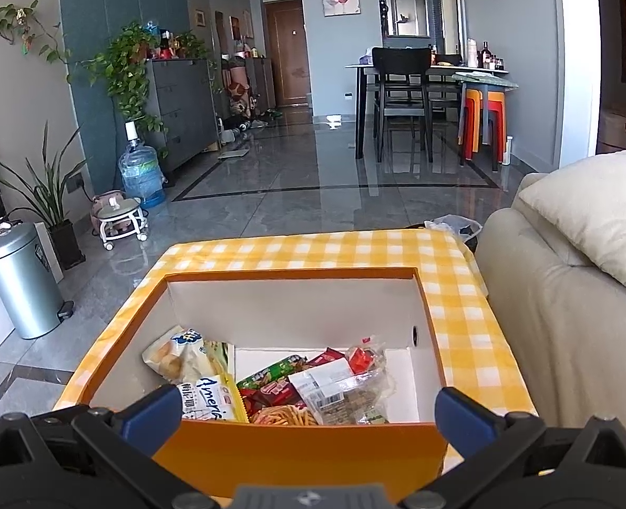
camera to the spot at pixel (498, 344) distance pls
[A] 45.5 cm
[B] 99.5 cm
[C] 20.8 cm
A

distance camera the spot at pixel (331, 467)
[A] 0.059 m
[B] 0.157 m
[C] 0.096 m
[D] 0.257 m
D

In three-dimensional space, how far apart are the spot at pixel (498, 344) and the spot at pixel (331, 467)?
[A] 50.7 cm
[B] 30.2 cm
B

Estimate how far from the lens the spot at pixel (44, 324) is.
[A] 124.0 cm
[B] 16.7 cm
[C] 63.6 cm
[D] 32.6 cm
A

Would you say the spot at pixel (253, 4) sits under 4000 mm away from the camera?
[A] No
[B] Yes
A

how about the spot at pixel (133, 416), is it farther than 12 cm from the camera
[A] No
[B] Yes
A

